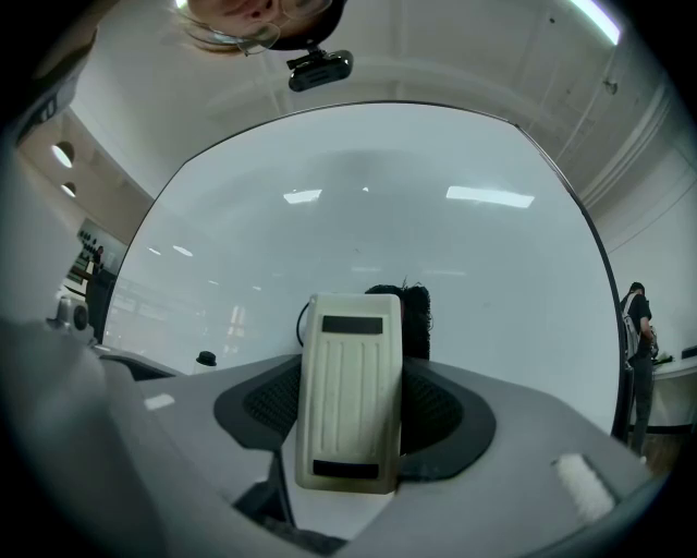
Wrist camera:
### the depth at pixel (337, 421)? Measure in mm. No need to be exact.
64 mm

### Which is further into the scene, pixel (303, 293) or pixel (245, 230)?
pixel (245, 230)

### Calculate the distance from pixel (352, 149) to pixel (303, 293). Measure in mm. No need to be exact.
230 mm

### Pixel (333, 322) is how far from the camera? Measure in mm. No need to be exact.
91 mm

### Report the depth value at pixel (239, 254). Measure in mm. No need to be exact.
168 mm

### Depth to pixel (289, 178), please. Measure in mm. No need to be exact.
209 mm

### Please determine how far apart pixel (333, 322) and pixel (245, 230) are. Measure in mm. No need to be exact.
174 mm

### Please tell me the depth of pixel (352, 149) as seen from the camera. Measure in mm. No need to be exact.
217 mm

